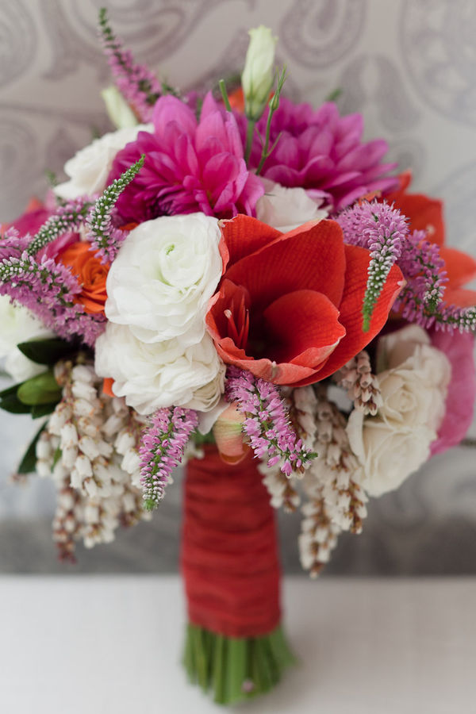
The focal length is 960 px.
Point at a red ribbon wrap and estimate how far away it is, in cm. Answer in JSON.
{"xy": [229, 549], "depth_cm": 64.9}
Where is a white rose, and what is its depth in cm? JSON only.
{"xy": [401, 409], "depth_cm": 54.8}
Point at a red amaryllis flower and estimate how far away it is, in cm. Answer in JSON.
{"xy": [292, 301], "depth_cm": 52.2}
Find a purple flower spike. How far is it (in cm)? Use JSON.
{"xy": [377, 240], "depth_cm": 46.2}
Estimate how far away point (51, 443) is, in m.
0.565
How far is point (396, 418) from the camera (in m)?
0.550
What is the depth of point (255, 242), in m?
0.497
